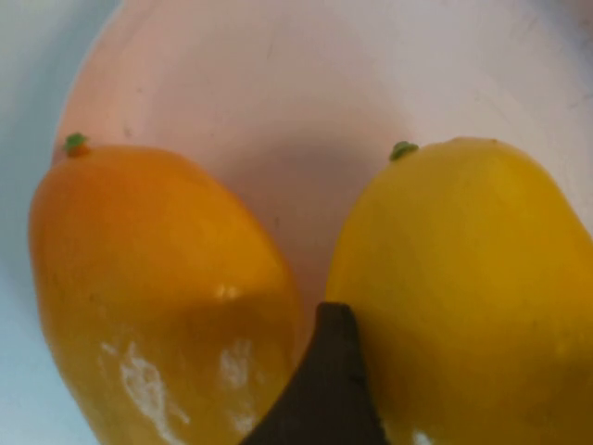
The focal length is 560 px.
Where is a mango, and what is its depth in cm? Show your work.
Position in the image: (168, 297)
Endpoints: (36, 290), (296, 290)
Apparent size = 296 - 36 = 260 px
Physical size ≈ 6.7 cm
Depth = focal length × physical size / apparent size = 560 × 6.7 / 260 = 14.4 cm
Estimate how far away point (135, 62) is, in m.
0.18
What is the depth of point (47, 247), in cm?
14.0
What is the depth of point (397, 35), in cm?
16.5
